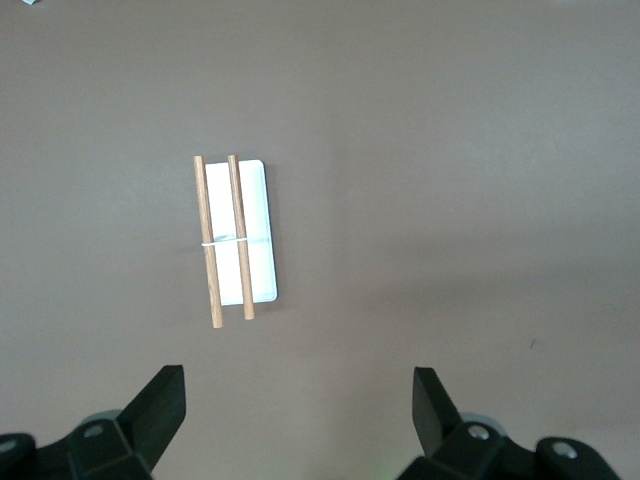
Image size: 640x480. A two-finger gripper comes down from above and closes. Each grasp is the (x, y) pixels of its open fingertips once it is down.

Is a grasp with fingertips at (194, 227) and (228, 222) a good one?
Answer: Yes

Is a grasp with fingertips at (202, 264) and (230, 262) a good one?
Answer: Yes

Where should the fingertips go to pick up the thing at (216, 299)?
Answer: [[198, 253], [230, 251]]

